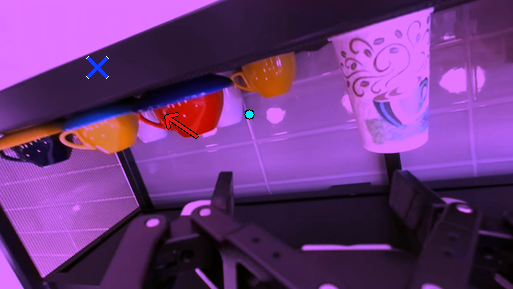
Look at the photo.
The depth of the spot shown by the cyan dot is 62 cm.
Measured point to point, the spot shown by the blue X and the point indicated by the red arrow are 10 cm apart.
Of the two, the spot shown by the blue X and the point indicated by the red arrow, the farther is the point indicated by the red arrow.
